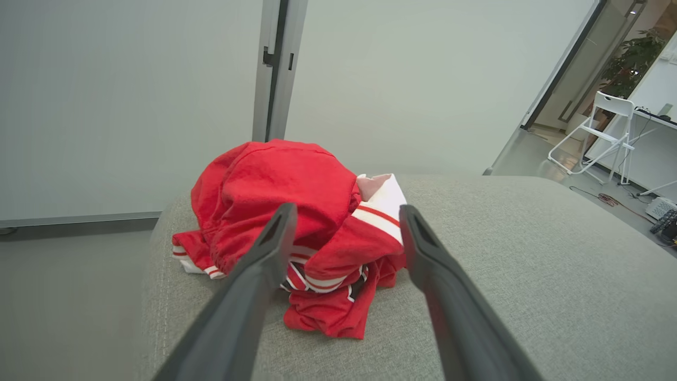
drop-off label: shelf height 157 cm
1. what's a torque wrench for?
A torque wrench tightens a fastener to a set torque so it's neither too loose nor too tight.
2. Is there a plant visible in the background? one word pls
Yes
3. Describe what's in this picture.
A crumpled red garment with white stripes lies on a grey surface between two dark gripper fingers, with white panels behind it and a white folding chair off to the right.
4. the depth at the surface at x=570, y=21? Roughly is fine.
approx. 81 centimetres
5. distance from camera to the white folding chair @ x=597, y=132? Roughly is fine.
approx. 246 centimetres
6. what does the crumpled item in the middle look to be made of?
Soft fabric
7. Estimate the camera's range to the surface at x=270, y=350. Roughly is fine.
approx. 21 centimetres
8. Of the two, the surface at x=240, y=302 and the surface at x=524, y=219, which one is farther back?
the surface at x=524, y=219
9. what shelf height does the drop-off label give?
The label gives a shelf height of 157 cm.
